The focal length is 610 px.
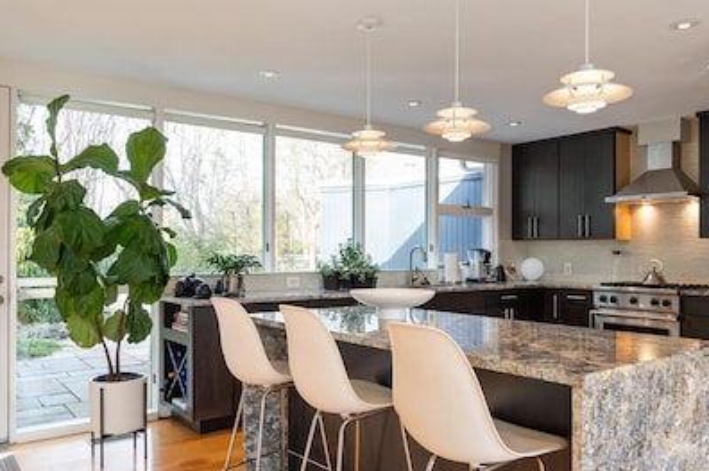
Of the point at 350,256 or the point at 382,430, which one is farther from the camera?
the point at 350,256

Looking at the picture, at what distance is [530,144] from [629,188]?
4.36ft

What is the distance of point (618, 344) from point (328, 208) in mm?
3811

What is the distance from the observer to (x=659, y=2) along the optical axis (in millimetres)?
3110

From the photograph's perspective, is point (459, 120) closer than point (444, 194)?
Yes

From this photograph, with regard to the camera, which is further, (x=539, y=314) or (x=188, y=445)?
(x=539, y=314)

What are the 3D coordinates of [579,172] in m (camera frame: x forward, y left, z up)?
(6.49, -2.34, 0.64)

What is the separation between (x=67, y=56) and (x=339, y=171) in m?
2.57

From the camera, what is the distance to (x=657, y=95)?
498 centimetres

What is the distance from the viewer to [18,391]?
4064 millimetres

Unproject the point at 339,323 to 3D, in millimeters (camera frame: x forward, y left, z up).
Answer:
(2801, 71, -406)

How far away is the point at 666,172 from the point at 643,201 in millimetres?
333

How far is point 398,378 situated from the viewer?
1923 millimetres

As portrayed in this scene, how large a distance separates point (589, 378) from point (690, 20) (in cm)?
253

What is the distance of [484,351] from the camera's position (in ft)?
6.56

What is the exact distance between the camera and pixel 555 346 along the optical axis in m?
2.13

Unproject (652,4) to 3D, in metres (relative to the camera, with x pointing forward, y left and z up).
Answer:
(3.13, -1.47, 1.14)

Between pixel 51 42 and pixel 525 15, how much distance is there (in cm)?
272

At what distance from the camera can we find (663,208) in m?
6.11

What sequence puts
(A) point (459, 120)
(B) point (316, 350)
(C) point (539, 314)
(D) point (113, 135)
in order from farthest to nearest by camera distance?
(C) point (539, 314), (D) point (113, 135), (A) point (459, 120), (B) point (316, 350)

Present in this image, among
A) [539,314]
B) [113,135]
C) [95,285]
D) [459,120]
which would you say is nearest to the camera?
[459,120]

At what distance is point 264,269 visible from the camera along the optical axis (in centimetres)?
519

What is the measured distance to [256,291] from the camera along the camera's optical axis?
16.6 ft
